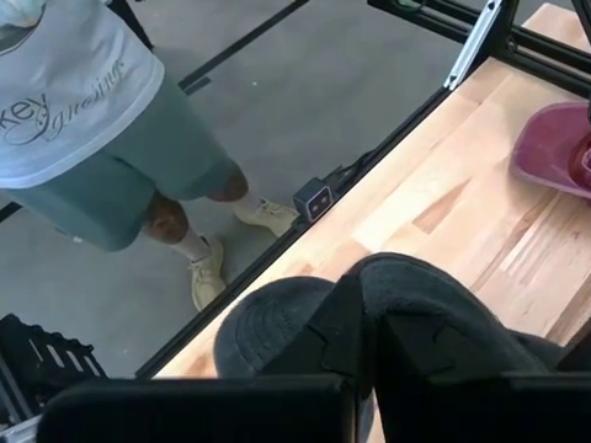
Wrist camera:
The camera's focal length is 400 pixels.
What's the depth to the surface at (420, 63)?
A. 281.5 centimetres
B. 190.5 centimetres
B
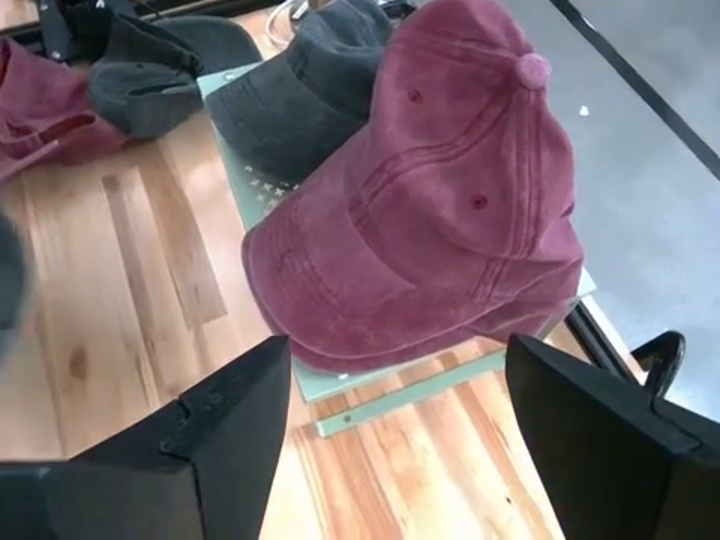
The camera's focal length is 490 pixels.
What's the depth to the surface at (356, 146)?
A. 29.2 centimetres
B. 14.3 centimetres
A
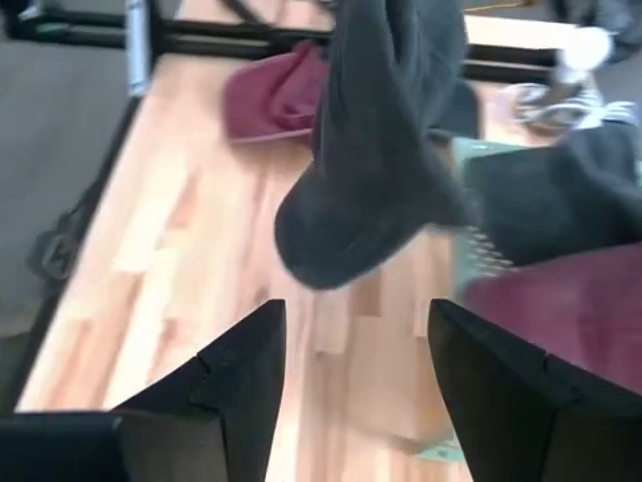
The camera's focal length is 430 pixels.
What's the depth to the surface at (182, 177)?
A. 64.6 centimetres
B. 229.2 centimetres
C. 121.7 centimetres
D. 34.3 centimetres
A
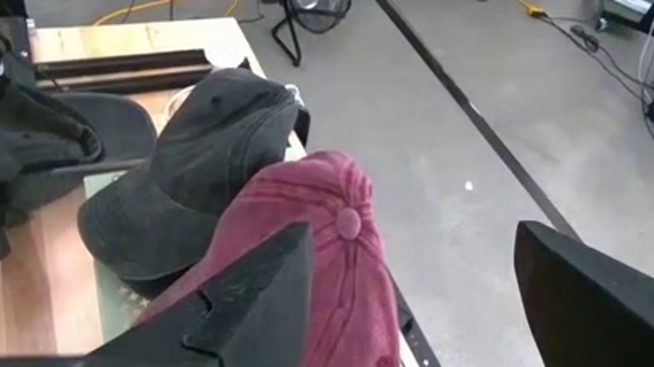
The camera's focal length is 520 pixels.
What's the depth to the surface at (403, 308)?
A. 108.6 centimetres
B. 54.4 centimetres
A
